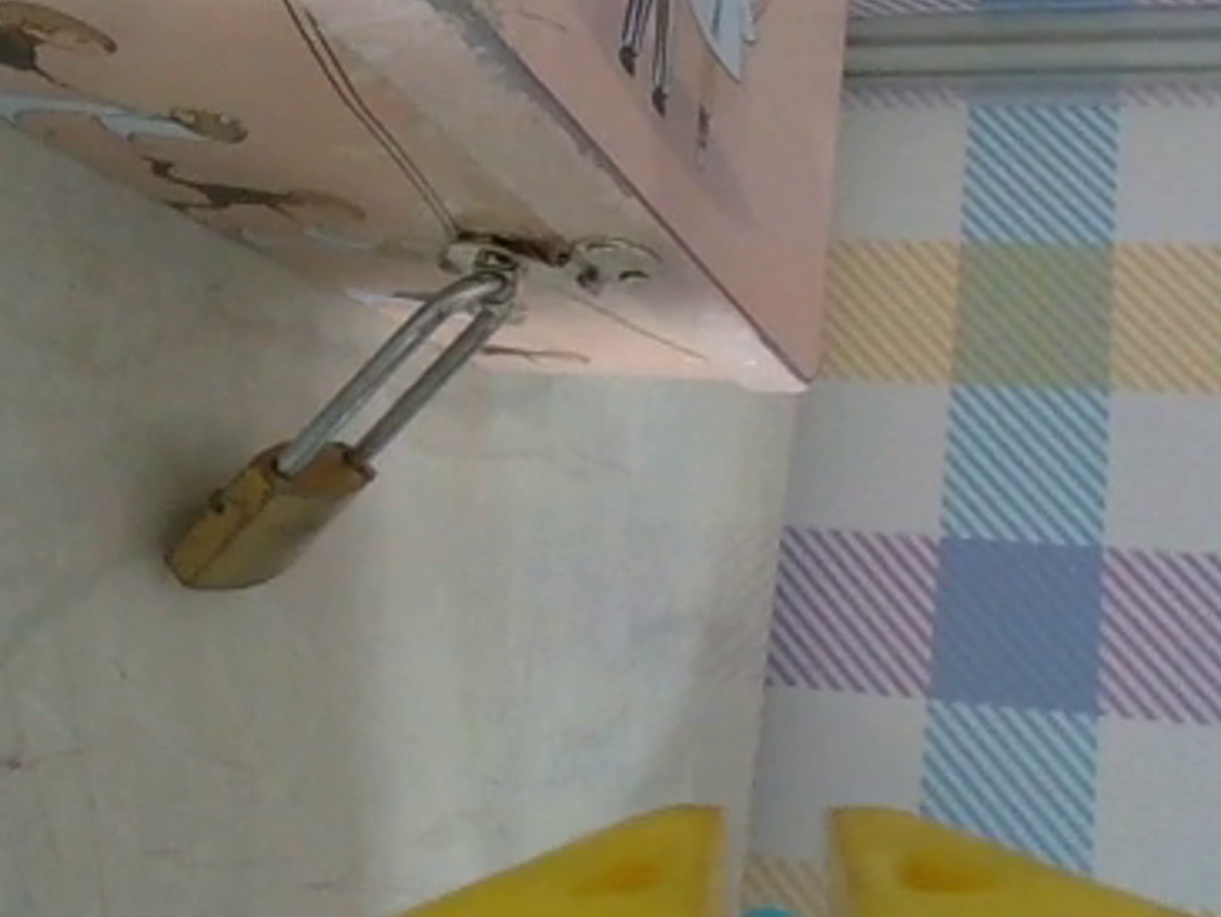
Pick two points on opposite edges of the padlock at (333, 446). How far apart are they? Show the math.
Real size ≈ 7.7 cm
Edge pixels: (193, 587), (517, 263)
Apparent size = √((517 - 193)² + (587 - 263)²) = 458 px
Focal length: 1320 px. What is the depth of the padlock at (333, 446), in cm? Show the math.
Depth = focal length × real size / apparent size = 1320 × 7.7 / 458 = 22.2 cm
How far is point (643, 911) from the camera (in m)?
0.074
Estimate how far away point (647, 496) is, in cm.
46.8
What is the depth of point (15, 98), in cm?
17.6
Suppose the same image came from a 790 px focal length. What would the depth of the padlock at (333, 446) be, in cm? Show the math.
Depth = focal length × real size / apparent size = 790 × 7.7 / 458 = 13.3 cm
